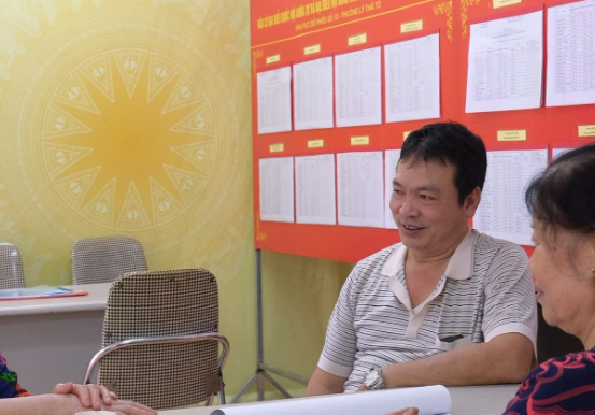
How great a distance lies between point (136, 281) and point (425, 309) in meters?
1.24

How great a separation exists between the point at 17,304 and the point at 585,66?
2359mm

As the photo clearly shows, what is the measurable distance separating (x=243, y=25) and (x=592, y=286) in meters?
4.77

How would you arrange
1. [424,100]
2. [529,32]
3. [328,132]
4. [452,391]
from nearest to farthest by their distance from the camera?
[452,391] → [529,32] → [424,100] → [328,132]

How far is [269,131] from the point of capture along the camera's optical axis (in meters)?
5.64

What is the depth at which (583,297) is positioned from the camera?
1.37 metres

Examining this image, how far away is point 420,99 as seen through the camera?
14.0 ft

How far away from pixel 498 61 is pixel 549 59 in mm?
276

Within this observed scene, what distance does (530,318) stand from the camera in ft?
7.76

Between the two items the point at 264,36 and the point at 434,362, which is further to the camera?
the point at 264,36

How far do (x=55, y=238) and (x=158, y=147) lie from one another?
82 centimetres

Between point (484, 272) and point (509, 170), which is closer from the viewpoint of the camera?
point (484, 272)

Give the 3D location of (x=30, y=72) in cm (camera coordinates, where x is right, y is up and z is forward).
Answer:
(-151, 76, 535)

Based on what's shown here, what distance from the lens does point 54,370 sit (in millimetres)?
4000

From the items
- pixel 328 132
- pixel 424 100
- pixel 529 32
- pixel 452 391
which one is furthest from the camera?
pixel 328 132

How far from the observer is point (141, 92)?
5655 mm

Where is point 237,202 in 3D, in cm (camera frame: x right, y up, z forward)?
(-37, 3, 590)

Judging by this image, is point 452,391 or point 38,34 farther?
point 38,34

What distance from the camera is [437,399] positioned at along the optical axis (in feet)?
6.12

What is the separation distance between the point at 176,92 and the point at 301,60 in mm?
884

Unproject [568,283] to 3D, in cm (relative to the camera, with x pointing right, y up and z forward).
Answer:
(39, -11, 138)

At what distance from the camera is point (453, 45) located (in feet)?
13.2

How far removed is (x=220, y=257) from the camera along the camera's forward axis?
230 inches
